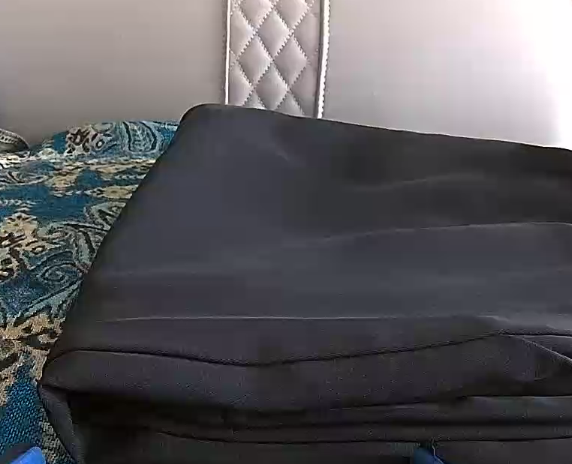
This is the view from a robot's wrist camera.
The distance from the camera to the spot at pixel (2, 395) is 161mm.
The depth at the spot at pixel (489, 181) is 299mm.
As the crow flies, the spot at pixel (155, 351) to the spot at pixel (258, 255) is 79mm.
